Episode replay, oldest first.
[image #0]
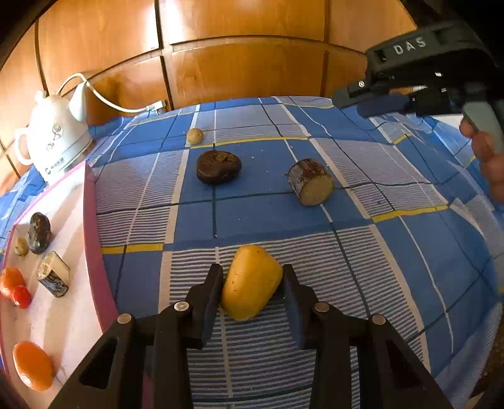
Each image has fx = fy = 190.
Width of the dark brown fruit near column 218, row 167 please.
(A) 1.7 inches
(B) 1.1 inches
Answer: (A)
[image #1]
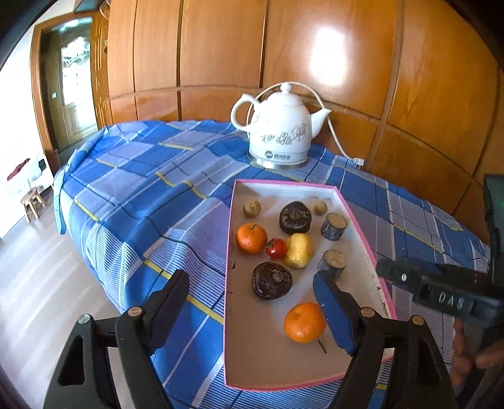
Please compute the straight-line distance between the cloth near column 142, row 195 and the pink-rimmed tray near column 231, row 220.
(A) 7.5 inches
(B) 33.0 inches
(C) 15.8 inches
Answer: (A)
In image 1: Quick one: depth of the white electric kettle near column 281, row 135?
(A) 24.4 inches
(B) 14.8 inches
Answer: (B)
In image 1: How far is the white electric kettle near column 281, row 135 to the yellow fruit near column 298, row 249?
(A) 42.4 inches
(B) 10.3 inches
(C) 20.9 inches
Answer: (B)
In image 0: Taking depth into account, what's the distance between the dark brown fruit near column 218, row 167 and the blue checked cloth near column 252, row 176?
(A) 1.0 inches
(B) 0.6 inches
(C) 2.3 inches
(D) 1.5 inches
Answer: (D)
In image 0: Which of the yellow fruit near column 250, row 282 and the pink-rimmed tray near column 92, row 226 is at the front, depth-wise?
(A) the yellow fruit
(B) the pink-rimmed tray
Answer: (A)
